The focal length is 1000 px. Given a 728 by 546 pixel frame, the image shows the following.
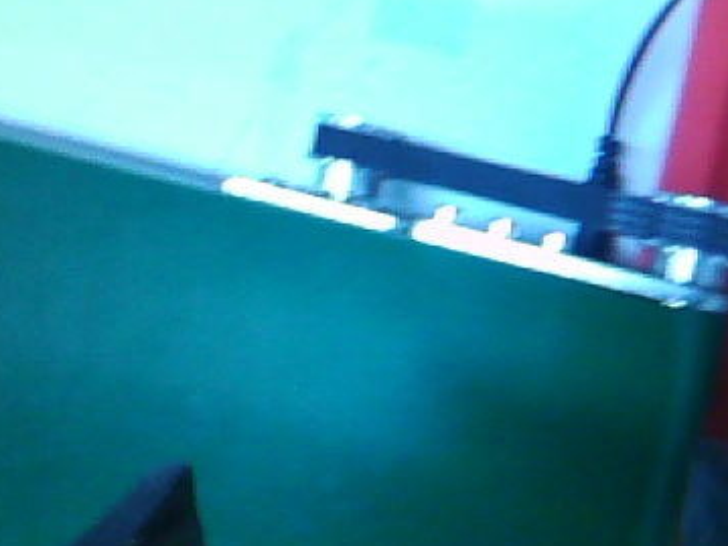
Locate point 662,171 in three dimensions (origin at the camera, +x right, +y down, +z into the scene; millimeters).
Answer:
(83, -28, 274)

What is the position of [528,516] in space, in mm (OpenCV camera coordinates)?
(40, 59, 242)

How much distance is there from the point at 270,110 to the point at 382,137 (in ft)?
0.21

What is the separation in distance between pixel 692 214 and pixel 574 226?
2.8 centimetres

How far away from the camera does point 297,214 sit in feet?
0.82

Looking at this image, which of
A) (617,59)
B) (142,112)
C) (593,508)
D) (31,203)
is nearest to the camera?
(593,508)

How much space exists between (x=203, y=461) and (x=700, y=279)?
0.430 feet

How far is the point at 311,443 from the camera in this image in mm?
252

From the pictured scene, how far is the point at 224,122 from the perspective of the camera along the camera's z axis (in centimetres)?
32.2

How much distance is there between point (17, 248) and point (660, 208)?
0.533 ft

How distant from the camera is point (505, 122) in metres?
0.31

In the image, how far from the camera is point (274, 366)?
0.25 m

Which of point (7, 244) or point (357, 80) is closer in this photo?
point (7, 244)

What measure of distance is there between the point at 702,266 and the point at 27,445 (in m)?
0.18

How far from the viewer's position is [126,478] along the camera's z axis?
10.27 inches

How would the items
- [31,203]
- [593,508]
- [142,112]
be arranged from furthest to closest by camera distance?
[142,112]
[31,203]
[593,508]

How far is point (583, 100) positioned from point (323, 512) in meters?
0.15

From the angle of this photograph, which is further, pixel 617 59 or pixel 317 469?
pixel 617 59

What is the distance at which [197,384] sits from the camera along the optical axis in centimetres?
25.7

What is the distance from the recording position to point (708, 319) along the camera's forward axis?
23.4 centimetres

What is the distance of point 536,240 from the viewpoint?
0.805ft

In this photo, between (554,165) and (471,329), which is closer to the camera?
(471,329)

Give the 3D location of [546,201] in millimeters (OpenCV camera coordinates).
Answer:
(46, -18, 246)
